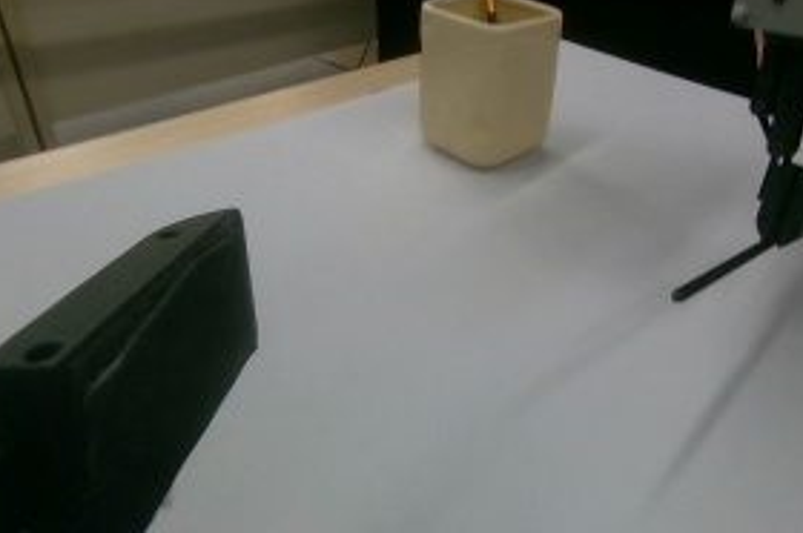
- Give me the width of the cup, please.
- Approximately 9.8 cm
